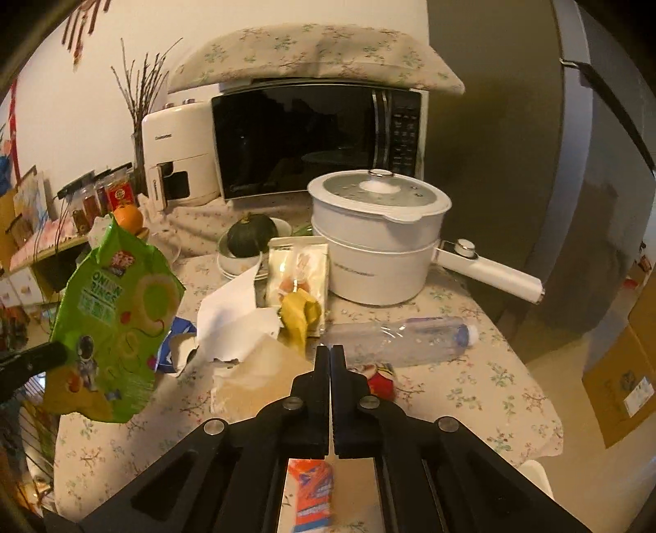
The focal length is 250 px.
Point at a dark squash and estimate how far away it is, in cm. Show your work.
Location: (249, 235)
Edge pixels: (231, 252), (272, 220)
Apparent size = √((272 − 231)² + (252 − 220)²) = 52 px
True size ≈ 9.6 cm
Distance = focal length × true size ÷ apparent size = 250 × 9.6 ÷ 52 = 46.2 cm
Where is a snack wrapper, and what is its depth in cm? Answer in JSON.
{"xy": [124, 294], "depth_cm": 17.2}
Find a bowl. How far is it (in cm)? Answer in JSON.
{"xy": [233, 265], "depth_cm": 42.0}
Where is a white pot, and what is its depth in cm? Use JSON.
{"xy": [367, 210], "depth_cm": 30.8}
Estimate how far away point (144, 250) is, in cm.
18.6
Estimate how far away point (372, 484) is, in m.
0.207
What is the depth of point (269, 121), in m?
0.417
